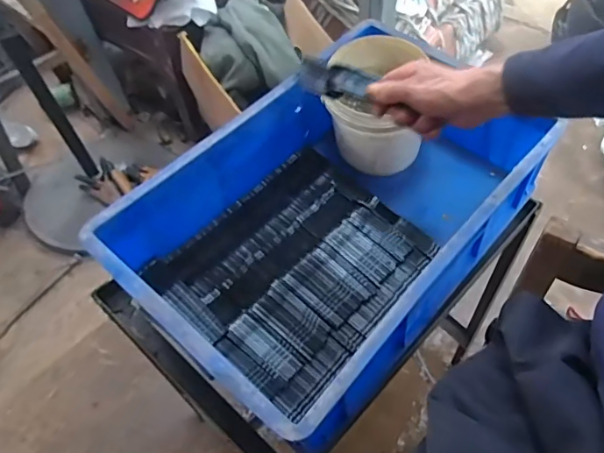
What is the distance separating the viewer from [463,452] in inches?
11.37

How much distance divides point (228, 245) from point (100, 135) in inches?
53.16

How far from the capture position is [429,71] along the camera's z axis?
0.489 meters

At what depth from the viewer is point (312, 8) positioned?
166.9 cm

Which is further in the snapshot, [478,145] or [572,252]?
[478,145]

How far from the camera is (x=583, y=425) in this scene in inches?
10.94

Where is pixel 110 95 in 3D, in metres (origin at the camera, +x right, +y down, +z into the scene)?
(-0.654, -0.456, 1.808)

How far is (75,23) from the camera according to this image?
1571 mm

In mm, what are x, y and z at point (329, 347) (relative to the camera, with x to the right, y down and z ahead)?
(36, 149, 609)

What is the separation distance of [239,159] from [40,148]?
56.39 inches

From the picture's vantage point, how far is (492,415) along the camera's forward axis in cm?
32.7

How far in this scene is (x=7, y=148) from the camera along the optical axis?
163.5cm

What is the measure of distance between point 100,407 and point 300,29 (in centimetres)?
117.5

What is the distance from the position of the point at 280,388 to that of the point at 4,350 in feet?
3.703

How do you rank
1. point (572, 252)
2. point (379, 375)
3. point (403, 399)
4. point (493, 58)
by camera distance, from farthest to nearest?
1. point (493, 58)
2. point (403, 399)
3. point (379, 375)
4. point (572, 252)

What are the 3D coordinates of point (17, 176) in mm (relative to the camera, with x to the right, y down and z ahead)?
(-841, -152, 1607)

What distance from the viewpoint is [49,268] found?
1.547 metres

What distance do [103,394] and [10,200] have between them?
753mm

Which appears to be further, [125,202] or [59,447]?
[59,447]

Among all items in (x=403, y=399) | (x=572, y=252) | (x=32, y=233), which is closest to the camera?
(x=572, y=252)

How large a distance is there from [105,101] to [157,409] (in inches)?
42.37

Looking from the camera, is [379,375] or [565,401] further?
[379,375]

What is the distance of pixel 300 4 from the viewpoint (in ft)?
4.902
